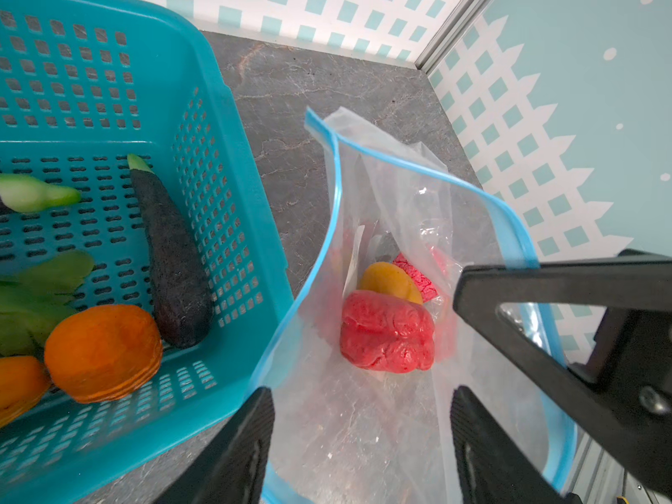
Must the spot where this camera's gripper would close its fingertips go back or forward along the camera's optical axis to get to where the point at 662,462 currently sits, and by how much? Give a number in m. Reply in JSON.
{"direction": "back", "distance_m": 0.018}

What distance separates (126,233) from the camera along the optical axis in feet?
0.824

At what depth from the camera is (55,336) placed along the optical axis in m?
0.180

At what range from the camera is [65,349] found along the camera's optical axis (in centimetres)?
17.7

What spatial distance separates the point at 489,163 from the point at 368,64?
12.19 inches

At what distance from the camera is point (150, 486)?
214 mm

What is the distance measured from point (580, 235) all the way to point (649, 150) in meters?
0.149

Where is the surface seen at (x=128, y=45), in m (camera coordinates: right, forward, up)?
(-0.152, 0.219, 0.143)

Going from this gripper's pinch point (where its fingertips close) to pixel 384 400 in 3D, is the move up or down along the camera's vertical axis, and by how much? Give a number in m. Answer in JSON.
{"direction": "down", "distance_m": 0.102}

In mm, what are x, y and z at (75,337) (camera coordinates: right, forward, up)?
(-150, 180, -46)

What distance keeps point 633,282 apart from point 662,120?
0.500m

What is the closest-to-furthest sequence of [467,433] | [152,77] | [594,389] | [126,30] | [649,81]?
[467,433], [594,389], [126,30], [152,77], [649,81]

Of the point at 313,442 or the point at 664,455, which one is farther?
the point at 313,442

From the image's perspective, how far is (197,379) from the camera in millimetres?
186

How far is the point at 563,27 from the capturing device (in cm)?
41.8

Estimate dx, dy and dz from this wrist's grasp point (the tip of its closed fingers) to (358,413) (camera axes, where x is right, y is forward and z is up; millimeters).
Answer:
(17, 194, -105)

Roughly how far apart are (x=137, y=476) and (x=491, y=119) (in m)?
0.690

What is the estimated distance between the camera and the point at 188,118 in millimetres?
240

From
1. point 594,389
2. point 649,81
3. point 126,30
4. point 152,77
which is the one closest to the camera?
point 594,389

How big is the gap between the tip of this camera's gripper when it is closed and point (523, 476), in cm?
4.9

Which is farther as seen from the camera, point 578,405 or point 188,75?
point 188,75

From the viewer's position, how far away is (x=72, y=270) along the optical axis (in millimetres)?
226

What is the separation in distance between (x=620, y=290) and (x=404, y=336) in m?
0.155

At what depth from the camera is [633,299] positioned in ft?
0.254

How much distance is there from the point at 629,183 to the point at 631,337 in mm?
487

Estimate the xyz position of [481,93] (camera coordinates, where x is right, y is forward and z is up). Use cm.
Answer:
(30.2, 54.8, 30.5)
